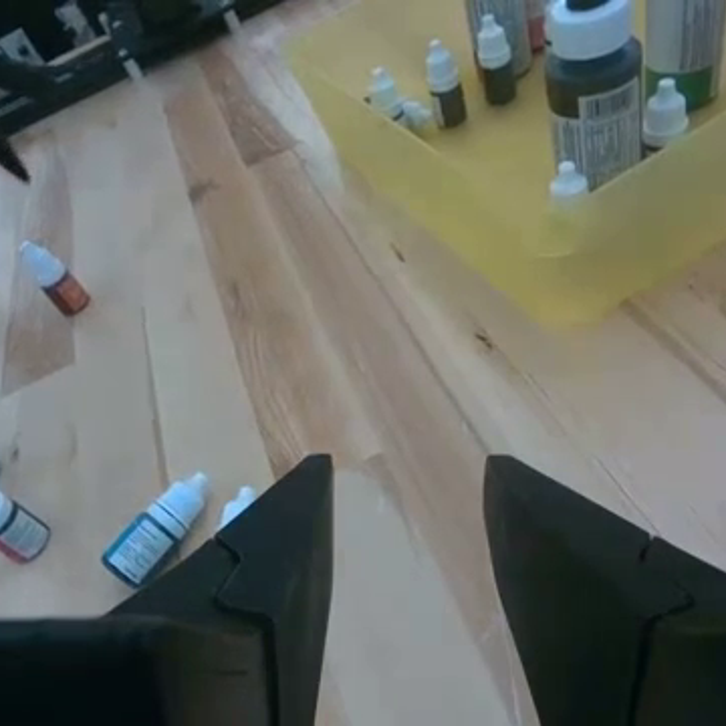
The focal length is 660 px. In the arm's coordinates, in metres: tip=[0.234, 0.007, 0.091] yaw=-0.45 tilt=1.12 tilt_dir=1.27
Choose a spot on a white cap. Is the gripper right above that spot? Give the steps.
White cap: at (589, 33)
Spot straight below the gripper: (495, 682)
Gap right in the image: about 0.072 m
Gap up in the image: about 0.190 m
Image right, in the arm's axes = (cos(yaw), sin(yaw)) = (cos(-0.45), sin(-0.45)) = (0.900, -0.435)
Image up, in the arm's axes = (-sin(yaw), cos(yaw)) = (0.435, 0.900)
Move = gap right * image right + gap up * image up = 0.072 * (0.900, -0.435) + 0.190 * (0.435, 0.900) = (0.147, 0.140) m
Target = tip + move = (0.234, 0.007) + (0.147, 0.140) = (0.381, 0.147) m
Distance to move = sqrt(0.147^2 + 0.140^2) = 0.203 m
Lined up (within 0.02 m)? 0.203 >= 0.02, so no
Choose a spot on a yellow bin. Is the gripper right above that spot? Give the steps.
Yellow bin: at (575, 259)
Spot straight below the gripper: (495, 682)
Gap right in the image: about 0.050 m
Gap up in the image: about 0.123 m
Image right, in the arm's axes = (cos(yaw), sin(yaw)) = (cos(-0.45), sin(-0.45)) = (0.900, -0.435)
Image up, in the arm's axes = (-sin(yaw), cos(yaw)) = (0.435, 0.900)
Move = gap right * image right + gap up * image up = 0.050 * (0.900, -0.435) + 0.123 * (0.435, 0.900) = (0.099, 0.089) m
Target = tip + move = (0.234, 0.007) + (0.099, 0.089) = (0.333, 0.096) m
Distance to move = sqrt(0.099^2 + 0.089^2) = 0.133 m
Lined up (within 0.02 m)? 0.133 >= 0.02, so no
